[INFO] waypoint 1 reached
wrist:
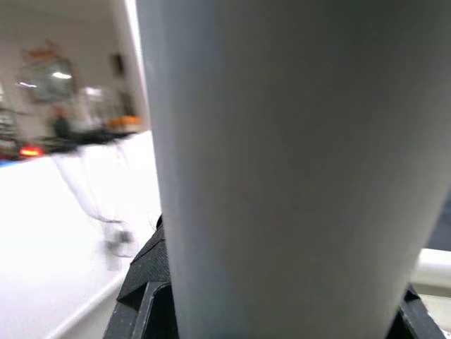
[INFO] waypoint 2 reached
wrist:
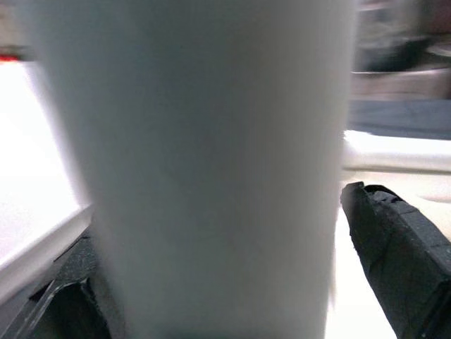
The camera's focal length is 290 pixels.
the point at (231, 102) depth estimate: 4.4 centimetres
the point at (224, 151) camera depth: 4.6 centimetres
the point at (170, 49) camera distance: 4.1 centimetres
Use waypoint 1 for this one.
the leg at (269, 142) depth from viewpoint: 4.2 centimetres
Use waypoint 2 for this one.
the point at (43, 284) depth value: 6.0 centimetres
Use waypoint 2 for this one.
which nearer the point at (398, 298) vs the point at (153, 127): The point at (153, 127)
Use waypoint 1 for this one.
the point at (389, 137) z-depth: 4.1 centimetres
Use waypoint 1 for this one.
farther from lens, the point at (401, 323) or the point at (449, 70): The point at (401, 323)
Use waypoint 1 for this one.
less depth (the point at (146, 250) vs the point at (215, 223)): The point at (215, 223)
